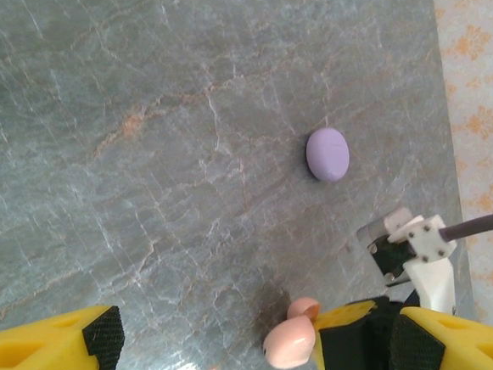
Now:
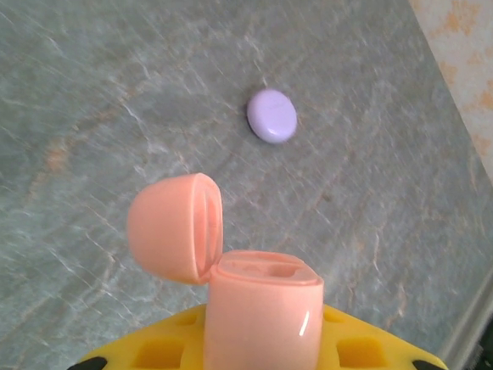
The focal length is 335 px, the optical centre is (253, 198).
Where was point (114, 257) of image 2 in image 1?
[154, 246]
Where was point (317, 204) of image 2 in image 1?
[339, 252]
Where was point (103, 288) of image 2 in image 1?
[134, 276]
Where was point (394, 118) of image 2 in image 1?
[415, 192]
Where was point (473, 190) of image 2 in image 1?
[456, 279]
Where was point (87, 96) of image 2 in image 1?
[178, 73]
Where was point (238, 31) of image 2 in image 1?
[317, 65]
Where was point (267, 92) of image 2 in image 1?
[330, 130]
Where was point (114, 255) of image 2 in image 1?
[155, 244]
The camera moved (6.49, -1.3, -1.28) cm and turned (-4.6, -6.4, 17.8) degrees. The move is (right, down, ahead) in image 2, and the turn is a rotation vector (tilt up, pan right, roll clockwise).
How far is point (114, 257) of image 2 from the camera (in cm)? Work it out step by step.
Match in image 1: (154, 246)
Lens distortion: small
With the camera's turn undone = (154, 246) rotated by (4.6, 6.4, -17.8) degrees = (208, 240)
Shift in x = 208 - 114 = 94 px
Pixels from centre = 208 - 253 = -45 px
Depth = (focal length × move right - pixels from centre × move ahead) / shift = (335 × 6.49 - (-45) × (-1.28)) / 94 = (2174.15 - 57.6) / 94 = 2116.55 / 94 = 22.5 cm
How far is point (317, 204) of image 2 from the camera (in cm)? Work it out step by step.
Match in image 1: (339, 252)
Lens distortion: small
With the camera's turn undone = (339, 252) rotated by (4.6, 6.4, -17.8) degrees = (388, 191)
Shift in x = 388 - 317 = 71 px
Pixels from centre = 388 - 253 = 135 px
Depth = (focal length × move right - pixels from centre × move ahead) / shift = (335 × 6.49 - 135 × (-1.28)) / 71 = (2174.15 - (-172.8)) / 71 = 2346.95 / 71 = 33.1 cm
